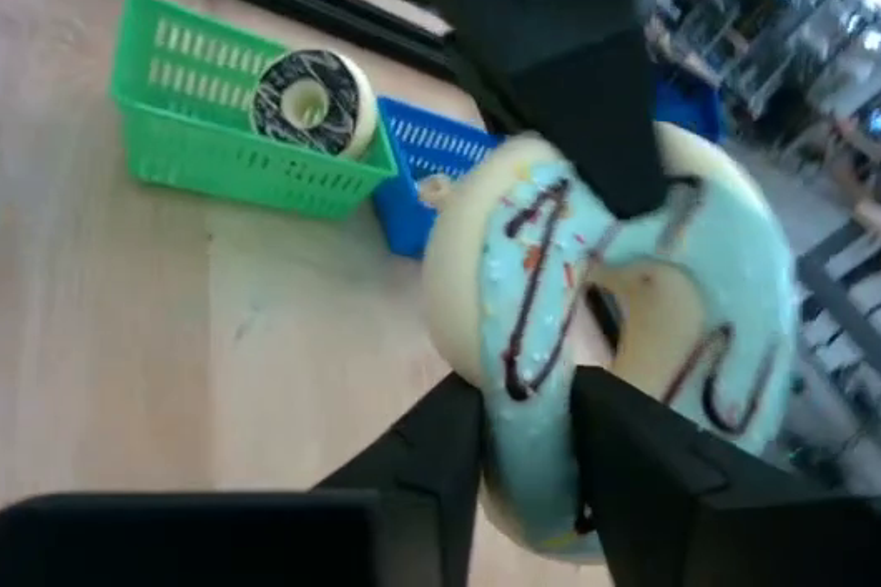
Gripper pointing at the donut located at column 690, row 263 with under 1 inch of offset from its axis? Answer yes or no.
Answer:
No.
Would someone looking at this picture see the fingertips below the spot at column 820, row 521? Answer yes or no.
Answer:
No.
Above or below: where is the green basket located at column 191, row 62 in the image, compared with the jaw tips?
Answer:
In the image, the green basket located at column 191, row 62 is above the jaw tips.
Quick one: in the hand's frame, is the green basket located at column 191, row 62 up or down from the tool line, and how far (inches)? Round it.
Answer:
It's 3 inches up.
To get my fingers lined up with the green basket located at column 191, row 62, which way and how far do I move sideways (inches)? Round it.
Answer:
Something like 7 inches to the left.
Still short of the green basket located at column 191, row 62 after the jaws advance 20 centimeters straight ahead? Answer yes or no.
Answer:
Yes.
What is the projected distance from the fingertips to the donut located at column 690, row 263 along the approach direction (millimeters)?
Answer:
7 millimeters forward.
